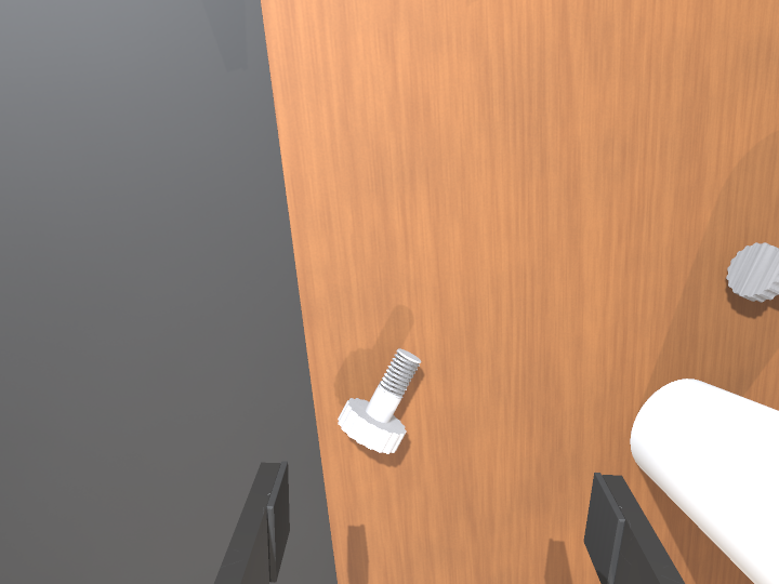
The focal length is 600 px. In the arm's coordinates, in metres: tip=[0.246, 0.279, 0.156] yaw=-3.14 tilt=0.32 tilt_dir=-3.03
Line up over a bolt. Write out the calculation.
Bolt: at (379, 412)
Spot straight below the gripper: (333, 332)
Error right in the picture ~ 0.013 m
Error up in the picture ~ -0.025 m
Picture right, in the arm's axes = (cos(yaw), sin(yaw)) = (cos(-3.14), sin(-3.14)) = (-1.000, -0.002)
Picture up, in the arm's axes = (-sin(yaw), cos(yaw)) = (0.002, -1.000)
Move = error right * picture right + error up * picture up = 0.013 * (-1.000, -0.002) + (-0.025) * (0.002, -1.000) = (-0.013, 0.025) m
Target = tip + move = (0.246, 0.279) + (-0.013, 0.025) = (0.233, 0.304) m
Length of the move = sqrt((-0.013)**2 + 0.025**2) = 0.028 m
Lined up before moving (within 0.02 m)? 0.028 >= 0.02, so no
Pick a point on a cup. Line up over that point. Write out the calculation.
Cup: at (716, 467)
Spot straight below the gripper: (333, 332)
Error right in the picture ~ 0.135 m
Error up in the picture ~ -0.046 m
Picture right, in the arm's axes = (cos(yaw), sin(yaw)) = (cos(-3.14), sin(-3.14)) = (-1.000, -0.002)
Picture up, in the arm's axes = (-sin(yaw), cos(yaw)) = (0.002, -1.000)
Move = error right * picture right + error up * picture up = 0.135 * (-1.000, -0.002) + (-0.046) * (0.002, -1.000) = (-0.135, 0.046) m
Target = tip + move = (0.246, 0.279) + (-0.135, 0.046) = (0.111, 0.325) m
Length of the move = sqrt((-0.135)**2 + 0.046**2) = 0.143 m
Lined up before moving (within 0.02 m)? 0.143 >= 0.02, so no
